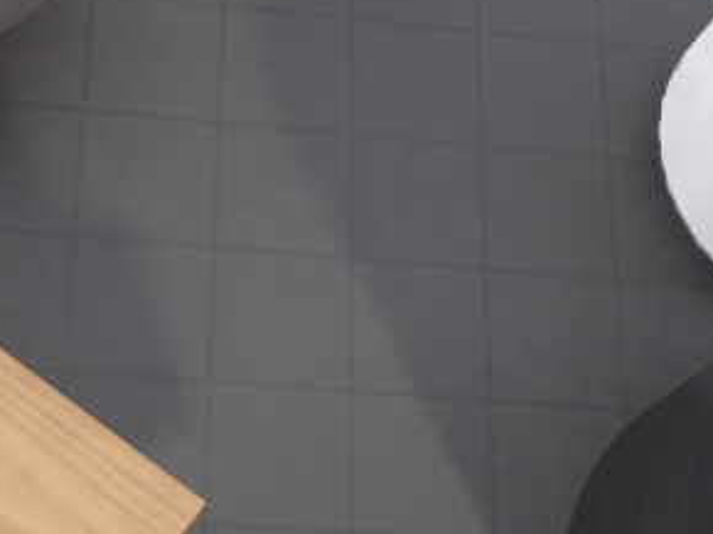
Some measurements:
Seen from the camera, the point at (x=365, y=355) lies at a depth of 10 in.
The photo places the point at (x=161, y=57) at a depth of 10 in.
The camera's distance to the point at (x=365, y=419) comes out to 9 in.
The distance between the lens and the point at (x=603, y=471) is 9 in.
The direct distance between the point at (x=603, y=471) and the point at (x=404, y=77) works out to 3 in.
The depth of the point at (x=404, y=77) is 10 in.
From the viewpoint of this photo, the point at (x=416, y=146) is 10 in away.
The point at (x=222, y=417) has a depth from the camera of 9 in.
